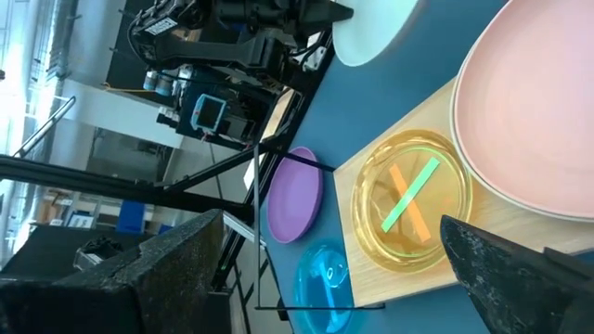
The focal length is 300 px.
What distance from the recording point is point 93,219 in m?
3.426

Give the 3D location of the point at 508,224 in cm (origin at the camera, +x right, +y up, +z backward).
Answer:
(17.6, -4.6, -24.9)

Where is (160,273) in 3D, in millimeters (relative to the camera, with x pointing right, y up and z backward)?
(-32, -24, -69)

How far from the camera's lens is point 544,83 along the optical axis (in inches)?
9.83

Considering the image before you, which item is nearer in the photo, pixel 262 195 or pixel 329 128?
pixel 329 128

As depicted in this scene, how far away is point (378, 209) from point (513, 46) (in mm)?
214

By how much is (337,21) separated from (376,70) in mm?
113

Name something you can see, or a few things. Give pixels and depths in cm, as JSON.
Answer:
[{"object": "orange plate", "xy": [411, 199], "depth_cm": 33.5}]

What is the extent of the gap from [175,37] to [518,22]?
596 millimetres

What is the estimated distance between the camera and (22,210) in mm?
3592

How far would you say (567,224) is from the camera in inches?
8.54

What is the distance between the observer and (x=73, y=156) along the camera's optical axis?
4.336 meters

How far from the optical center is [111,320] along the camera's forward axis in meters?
0.055

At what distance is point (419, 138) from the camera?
344 millimetres

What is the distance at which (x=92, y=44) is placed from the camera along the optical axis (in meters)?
3.859

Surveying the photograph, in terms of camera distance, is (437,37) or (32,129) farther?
(32,129)

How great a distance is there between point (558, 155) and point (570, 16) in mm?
119
